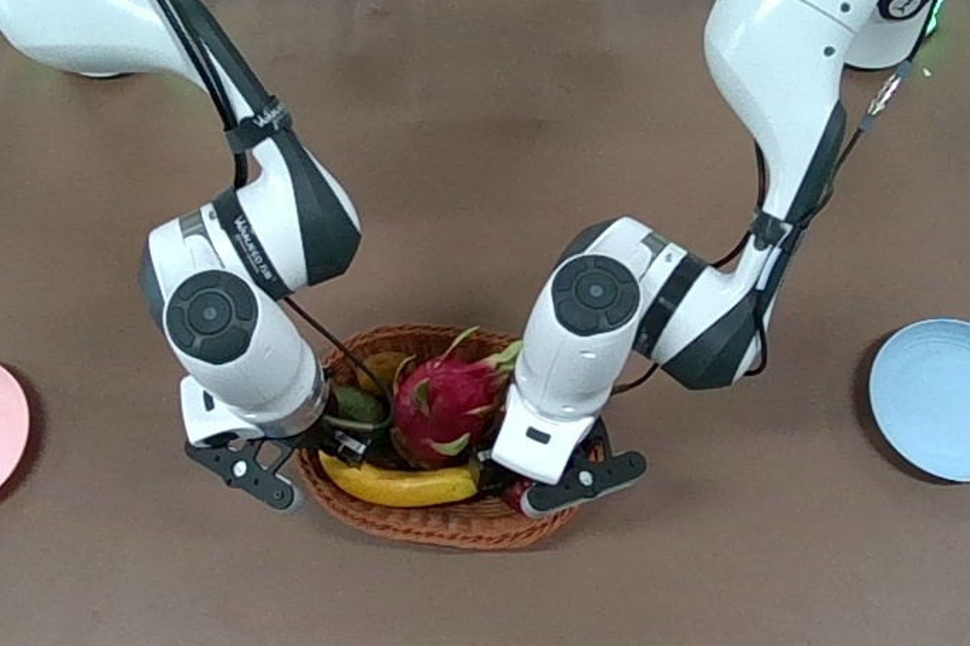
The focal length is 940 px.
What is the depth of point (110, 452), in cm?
110.8
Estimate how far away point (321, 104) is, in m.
1.279
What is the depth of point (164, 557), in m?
1.062
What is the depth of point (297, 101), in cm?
127.9
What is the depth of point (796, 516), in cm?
106.8
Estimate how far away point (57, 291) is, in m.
1.183
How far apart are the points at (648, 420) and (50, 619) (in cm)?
71.4
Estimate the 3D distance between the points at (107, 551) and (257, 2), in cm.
78.5
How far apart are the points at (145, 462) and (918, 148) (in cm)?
106.2
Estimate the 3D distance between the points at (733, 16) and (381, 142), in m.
0.637
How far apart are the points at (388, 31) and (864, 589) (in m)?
0.937
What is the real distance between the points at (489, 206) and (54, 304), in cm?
56.3
